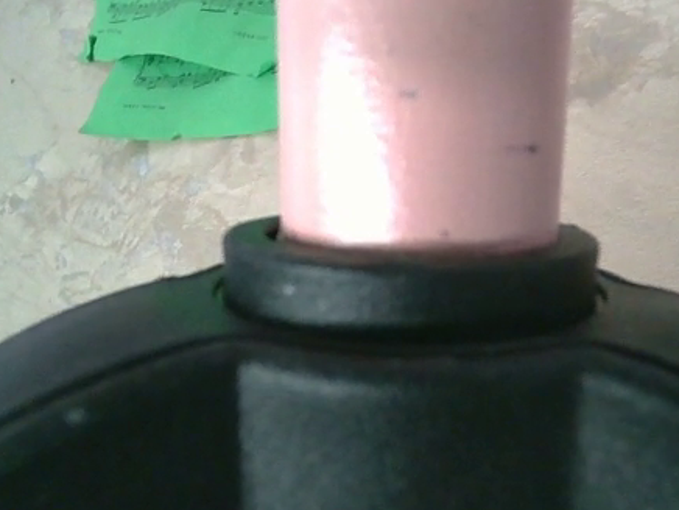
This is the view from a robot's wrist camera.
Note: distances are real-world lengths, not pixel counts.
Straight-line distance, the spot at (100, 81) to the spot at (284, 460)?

That's roughly 0.417m.

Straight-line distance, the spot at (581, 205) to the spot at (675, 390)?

That's roughly 0.174m.

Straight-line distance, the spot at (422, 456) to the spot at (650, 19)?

That's roughly 0.222m.

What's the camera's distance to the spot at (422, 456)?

It's roughly 0.049m from the lens.

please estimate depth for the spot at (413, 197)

It's roughly 0.059m from the lens.

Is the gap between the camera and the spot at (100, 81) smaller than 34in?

Yes.

